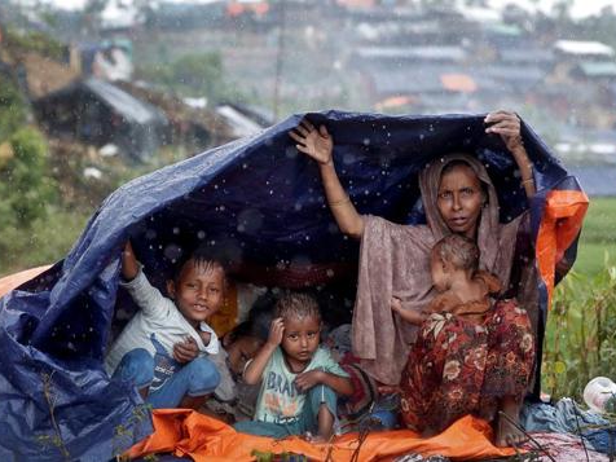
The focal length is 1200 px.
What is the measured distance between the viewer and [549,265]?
4554 millimetres

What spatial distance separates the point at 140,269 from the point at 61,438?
820 millimetres

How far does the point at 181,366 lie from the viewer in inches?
184

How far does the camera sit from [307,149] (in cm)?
470

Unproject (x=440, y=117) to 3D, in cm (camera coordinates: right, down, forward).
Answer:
(52, -45, 472)

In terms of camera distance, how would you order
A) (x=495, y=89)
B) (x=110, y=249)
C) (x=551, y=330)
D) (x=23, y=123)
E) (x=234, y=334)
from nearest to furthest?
(x=110, y=249)
(x=234, y=334)
(x=551, y=330)
(x=23, y=123)
(x=495, y=89)

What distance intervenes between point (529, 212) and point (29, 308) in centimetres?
194

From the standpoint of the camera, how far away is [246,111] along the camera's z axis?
47.0ft

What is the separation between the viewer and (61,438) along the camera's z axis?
4108mm

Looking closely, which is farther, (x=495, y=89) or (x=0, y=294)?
(x=495, y=89)

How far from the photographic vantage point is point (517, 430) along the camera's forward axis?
4.43m

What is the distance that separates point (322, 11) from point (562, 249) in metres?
10.6

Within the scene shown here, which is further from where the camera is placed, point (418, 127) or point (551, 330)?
point (551, 330)

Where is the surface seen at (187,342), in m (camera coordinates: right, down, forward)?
(-0.47, 0.43, 4.66)

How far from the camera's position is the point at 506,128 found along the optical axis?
15.1ft

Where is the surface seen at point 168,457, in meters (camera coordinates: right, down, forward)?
(-0.51, 0.83, 4.35)

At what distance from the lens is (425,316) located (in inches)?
187

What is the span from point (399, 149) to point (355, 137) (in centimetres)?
22

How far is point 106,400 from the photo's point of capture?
13.6 ft

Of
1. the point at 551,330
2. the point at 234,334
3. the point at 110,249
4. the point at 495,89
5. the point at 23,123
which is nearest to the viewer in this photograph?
the point at 110,249

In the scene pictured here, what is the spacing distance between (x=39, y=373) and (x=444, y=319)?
148 cm

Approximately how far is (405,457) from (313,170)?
4.21 feet

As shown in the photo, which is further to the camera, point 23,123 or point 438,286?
point 23,123
